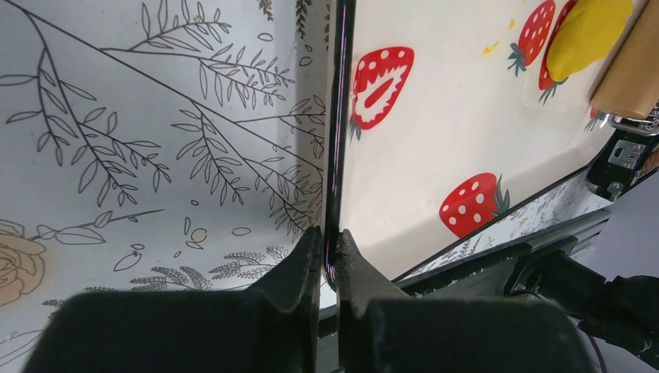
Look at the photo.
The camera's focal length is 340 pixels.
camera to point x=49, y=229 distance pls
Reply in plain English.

Looking through the camera, point x=49, y=229 is about 9.2 cm away.

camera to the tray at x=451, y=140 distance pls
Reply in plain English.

Looking through the camera, the tray at x=451, y=140 is about 18.8 cm away.

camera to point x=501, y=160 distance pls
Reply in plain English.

Looking through the camera, point x=501, y=160 is about 23.8 cm away.

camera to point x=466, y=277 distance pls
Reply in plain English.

Looking through the camera, point x=466, y=277 is about 30.3 cm away.

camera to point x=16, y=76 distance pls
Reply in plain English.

Looking through the camera, point x=16, y=76 is about 7.5 cm away.

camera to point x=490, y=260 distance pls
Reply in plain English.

Looking through the camera, point x=490, y=260 is about 33.1 cm away.

